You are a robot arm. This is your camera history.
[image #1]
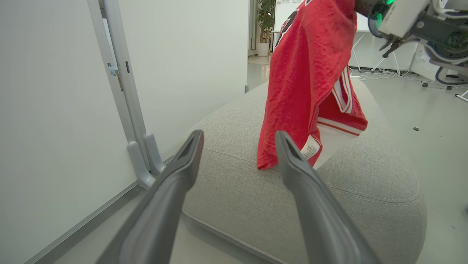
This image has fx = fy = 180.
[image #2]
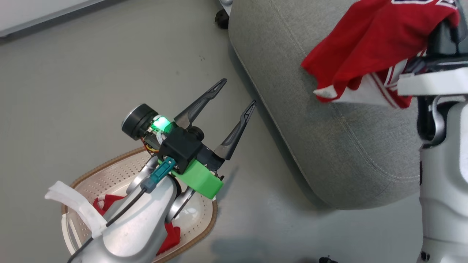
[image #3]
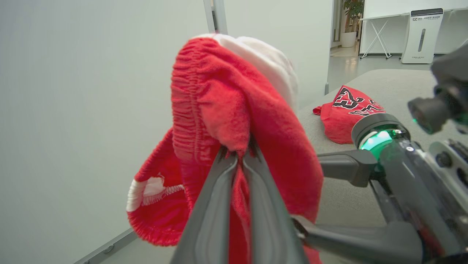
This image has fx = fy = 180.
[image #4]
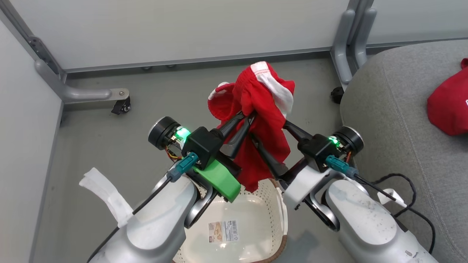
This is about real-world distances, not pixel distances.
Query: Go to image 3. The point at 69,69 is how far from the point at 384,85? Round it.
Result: 106 cm
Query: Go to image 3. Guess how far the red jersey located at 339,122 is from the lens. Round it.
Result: 43 cm
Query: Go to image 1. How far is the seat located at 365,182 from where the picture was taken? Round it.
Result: 29 cm
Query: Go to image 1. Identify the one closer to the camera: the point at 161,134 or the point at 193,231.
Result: The point at 193,231
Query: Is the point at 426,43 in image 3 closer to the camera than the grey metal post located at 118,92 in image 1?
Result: Nope
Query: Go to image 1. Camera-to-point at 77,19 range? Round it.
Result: 41 cm
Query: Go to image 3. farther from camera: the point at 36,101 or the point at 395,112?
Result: The point at 395,112
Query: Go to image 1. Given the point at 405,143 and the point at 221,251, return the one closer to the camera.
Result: The point at 221,251
